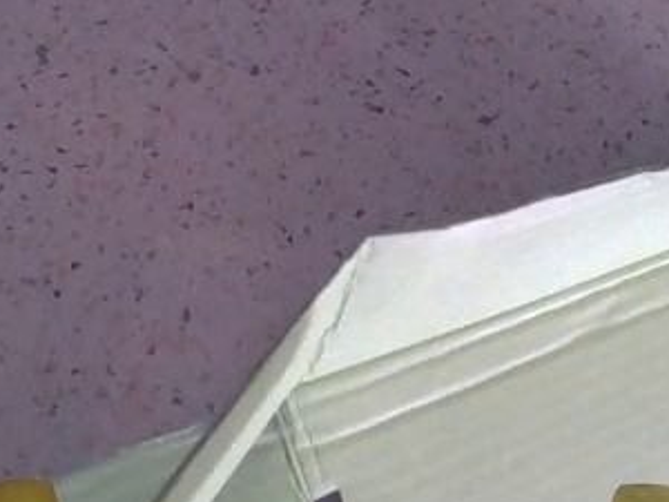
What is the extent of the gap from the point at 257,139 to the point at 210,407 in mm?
76

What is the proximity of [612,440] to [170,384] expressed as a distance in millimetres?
102

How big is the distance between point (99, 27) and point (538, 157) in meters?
0.133

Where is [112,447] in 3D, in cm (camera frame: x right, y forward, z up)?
(-5.0, 19.7, -4.4)

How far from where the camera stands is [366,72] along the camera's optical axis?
0.253m

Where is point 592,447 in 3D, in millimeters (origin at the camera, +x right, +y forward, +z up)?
(58, 199, -44)

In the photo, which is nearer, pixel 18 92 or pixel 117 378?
pixel 117 378

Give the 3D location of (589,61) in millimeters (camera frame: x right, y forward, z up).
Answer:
(77, 262, 58)

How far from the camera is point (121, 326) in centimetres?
21.0

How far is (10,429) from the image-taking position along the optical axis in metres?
0.197

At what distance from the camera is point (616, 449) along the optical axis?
200 millimetres

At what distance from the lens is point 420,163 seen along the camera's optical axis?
0.786 feet

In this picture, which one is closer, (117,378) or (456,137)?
(117,378)

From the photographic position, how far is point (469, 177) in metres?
0.239

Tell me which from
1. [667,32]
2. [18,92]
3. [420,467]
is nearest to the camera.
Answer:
[420,467]

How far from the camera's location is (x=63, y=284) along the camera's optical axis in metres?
0.214

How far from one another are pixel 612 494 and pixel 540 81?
0.120 meters

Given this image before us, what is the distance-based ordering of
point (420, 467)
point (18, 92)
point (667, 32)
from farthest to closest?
point (667, 32), point (18, 92), point (420, 467)

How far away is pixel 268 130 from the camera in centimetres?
24.1

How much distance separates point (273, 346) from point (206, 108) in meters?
0.073

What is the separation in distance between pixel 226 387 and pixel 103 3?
12.6 cm

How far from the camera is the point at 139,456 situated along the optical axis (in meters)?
0.196
